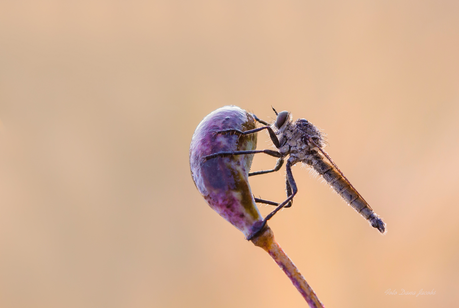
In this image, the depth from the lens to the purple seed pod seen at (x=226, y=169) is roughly 1.8 in.
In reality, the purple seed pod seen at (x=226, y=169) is 0.3 in wide.
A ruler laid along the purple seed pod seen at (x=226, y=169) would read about 0.6 in.
